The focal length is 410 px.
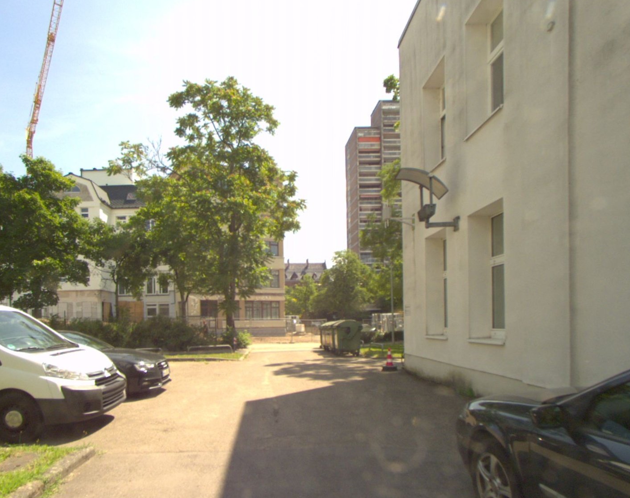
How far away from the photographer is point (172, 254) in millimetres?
21927

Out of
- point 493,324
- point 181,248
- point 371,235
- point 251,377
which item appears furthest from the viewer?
point 371,235

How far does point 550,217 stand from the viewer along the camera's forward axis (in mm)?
5727

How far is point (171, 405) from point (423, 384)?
570cm

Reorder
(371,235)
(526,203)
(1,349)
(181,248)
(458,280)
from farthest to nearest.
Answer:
(371,235) > (181,248) > (458,280) > (526,203) > (1,349)

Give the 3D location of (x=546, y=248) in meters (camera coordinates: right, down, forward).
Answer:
(2.87, 0.06, 5.74)

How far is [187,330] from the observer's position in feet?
66.3

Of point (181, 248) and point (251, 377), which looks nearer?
point (251, 377)

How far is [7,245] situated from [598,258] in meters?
23.0

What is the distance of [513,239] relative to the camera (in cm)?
662

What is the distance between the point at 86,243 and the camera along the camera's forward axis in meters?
19.4

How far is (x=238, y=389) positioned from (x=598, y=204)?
7.16 m

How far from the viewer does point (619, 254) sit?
188 inches

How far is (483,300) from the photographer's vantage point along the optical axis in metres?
7.76

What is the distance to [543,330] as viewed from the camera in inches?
221

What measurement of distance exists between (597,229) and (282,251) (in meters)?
50.5

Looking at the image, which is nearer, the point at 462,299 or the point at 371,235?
the point at 462,299

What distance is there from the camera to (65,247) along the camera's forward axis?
2142 cm

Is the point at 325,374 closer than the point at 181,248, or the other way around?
the point at 325,374

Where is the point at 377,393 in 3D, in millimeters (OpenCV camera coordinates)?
(1251, 2997, 8248)

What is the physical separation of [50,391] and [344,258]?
61001 mm

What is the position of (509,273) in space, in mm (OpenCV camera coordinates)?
(2841, 436, 6599)

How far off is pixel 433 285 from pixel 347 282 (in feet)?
176
